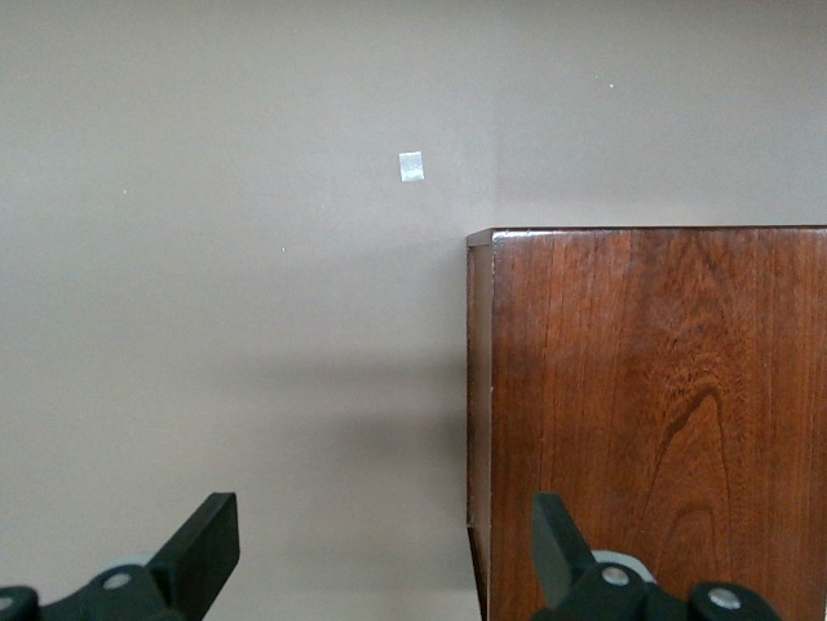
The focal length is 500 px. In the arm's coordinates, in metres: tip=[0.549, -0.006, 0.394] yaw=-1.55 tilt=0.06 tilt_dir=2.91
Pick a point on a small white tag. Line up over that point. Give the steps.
Small white tag: at (411, 171)
Where the gripper would land: (414, 319)
Gap right in the picture ≈ 0.000 m
Gap up in the picture ≈ 0.160 m
Picture right, in the arm's axes = (cos(yaw), sin(yaw)) = (cos(-1.55), sin(-1.55)) = (0.021, -1.000)
Picture up, in the arm's axes = (-sin(yaw), cos(yaw)) = (1.000, 0.021)
Move = gap right × picture right + gap up × picture up = 0.000 × (0.021, -1.000) + 0.160 × (1.000, 0.021) = (0.160, 0.003) m
New position = tip + move = (0.549, -0.006) + (0.160, 0.003) = (0.709, -0.003) m
Length of the move = √(0.160² + 0.003²) = 0.160 m
Already lined up (within 0.02 m)? 0.160 ≥ 0.02, so no
